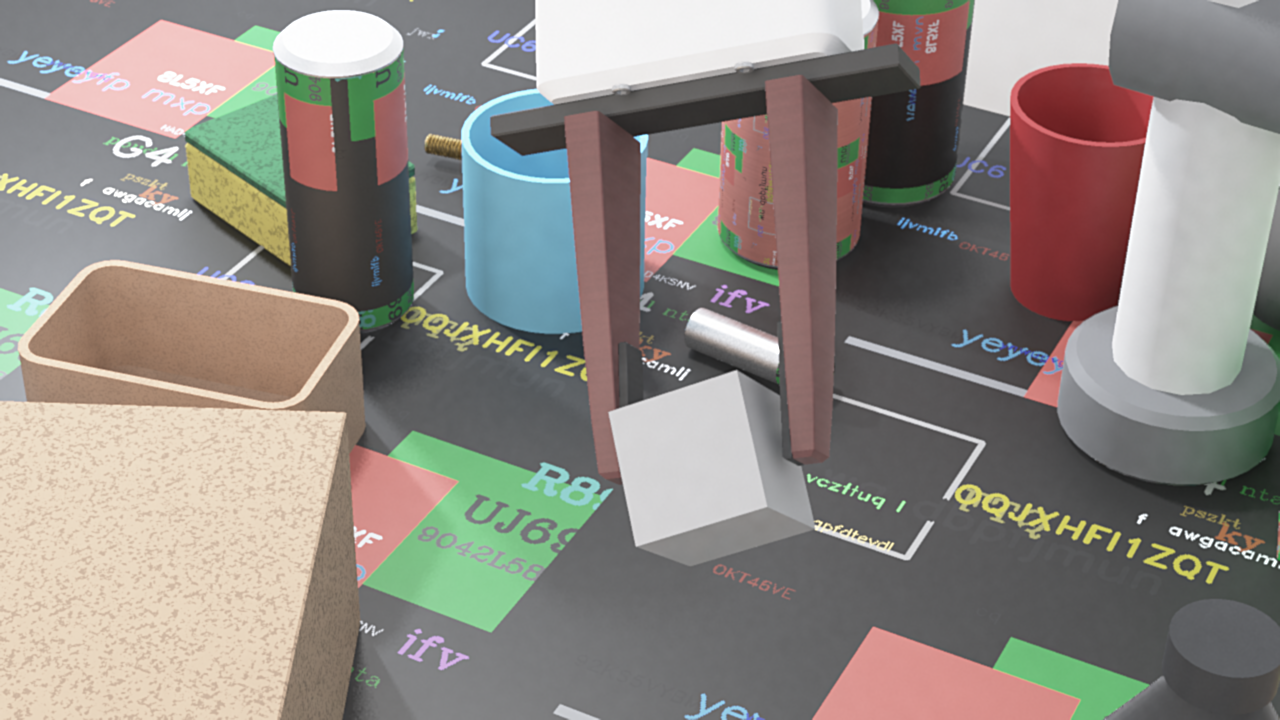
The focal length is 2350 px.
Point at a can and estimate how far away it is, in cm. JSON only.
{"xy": [346, 163], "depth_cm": 97.1}
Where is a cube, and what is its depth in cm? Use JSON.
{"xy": [709, 471], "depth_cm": 56.9}
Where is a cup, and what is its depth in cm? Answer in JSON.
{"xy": [1073, 187], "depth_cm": 99.7}
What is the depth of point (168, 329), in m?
0.982
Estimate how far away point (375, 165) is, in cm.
97.7
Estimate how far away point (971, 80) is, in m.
1.360
